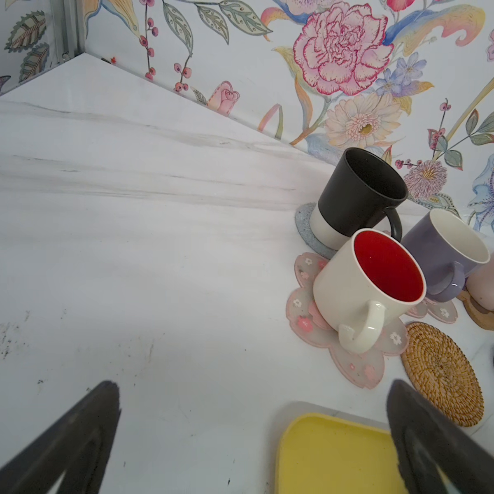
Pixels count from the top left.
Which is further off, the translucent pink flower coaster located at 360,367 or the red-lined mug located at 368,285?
translucent pink flower coaster
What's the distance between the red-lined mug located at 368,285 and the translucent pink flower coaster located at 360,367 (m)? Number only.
0.094
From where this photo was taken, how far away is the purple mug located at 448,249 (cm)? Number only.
33.5
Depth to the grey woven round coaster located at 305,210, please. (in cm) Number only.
41.7
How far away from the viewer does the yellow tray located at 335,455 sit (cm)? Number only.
22.5
